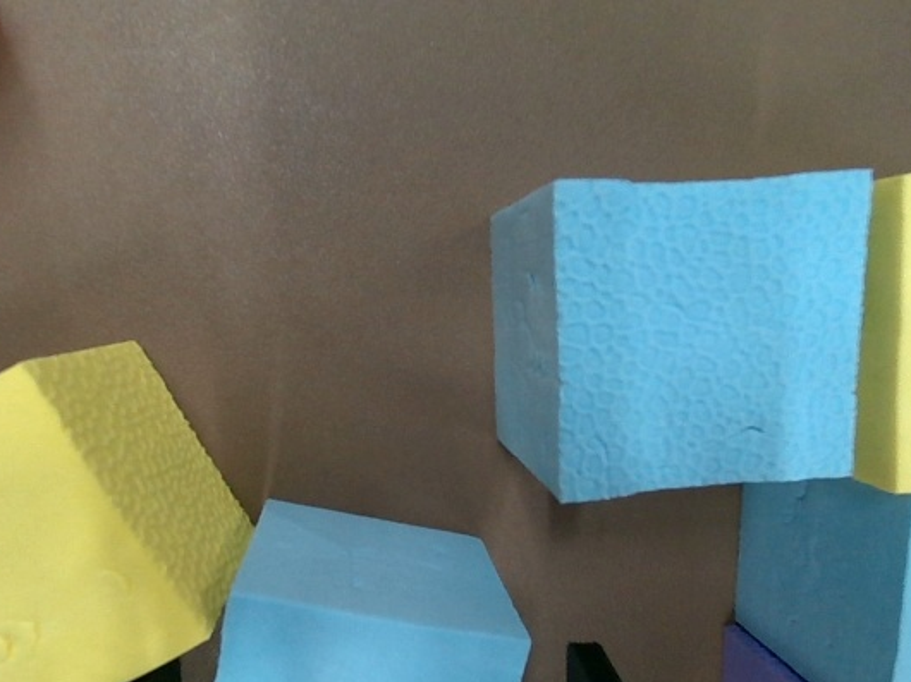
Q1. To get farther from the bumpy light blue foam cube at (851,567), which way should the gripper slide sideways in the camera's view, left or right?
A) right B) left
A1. B) left

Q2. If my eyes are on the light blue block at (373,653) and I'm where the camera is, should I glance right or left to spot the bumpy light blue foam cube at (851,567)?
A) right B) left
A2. A) right

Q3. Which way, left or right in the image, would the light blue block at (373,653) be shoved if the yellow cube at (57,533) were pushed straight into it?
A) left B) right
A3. B) right

